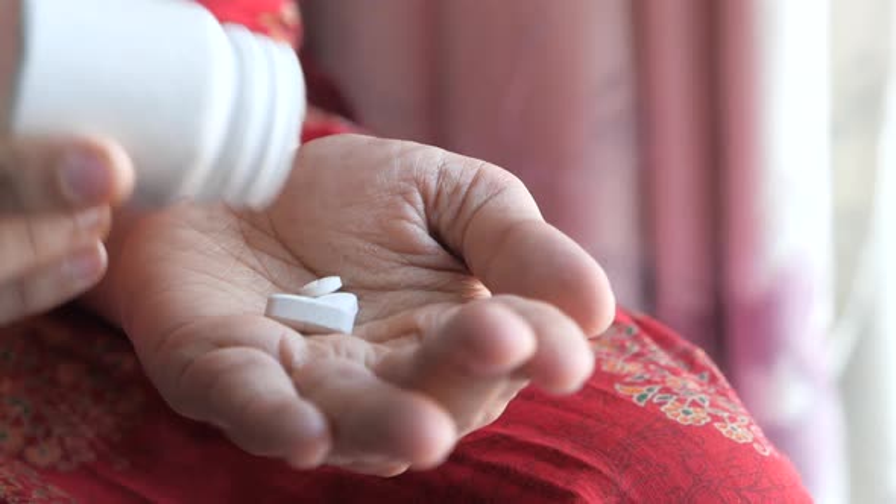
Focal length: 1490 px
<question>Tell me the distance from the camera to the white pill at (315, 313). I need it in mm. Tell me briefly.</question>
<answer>291 millimeters, roughly.</answer>
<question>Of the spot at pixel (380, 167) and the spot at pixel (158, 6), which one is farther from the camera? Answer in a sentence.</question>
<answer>The spot at pixel (380, 167) is the more distant one.</answer>
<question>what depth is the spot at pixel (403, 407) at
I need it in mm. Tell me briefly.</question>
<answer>Estimated at 240 millimeters.</answer>
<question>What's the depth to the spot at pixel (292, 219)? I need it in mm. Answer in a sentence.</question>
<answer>Its depth is about 342 millimeters.</answer>
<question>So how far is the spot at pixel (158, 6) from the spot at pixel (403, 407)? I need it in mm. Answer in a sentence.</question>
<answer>I get 85 millimeters.</answer>
